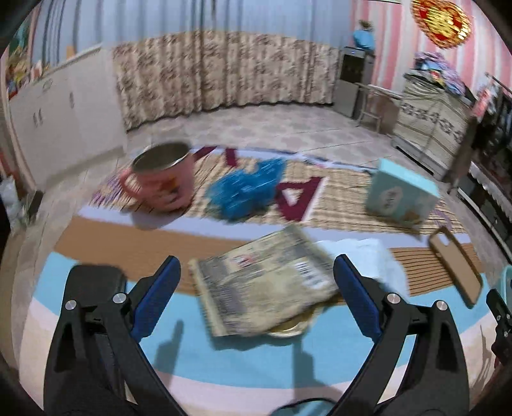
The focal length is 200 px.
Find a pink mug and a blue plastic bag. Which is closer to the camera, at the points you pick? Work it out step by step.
Pink mug: pixel (162, 171), depth: about 18.8 cm
Blue plastic bag: pixel (239, 194), depth: about 22.7 cm
Compare the depths: 18.8 < 22.7
Answer: pink mug
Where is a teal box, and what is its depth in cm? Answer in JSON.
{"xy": [400, 194], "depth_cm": 22.3}
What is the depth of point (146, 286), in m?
0.074
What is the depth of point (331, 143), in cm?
158.0
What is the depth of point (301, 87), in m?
2.290
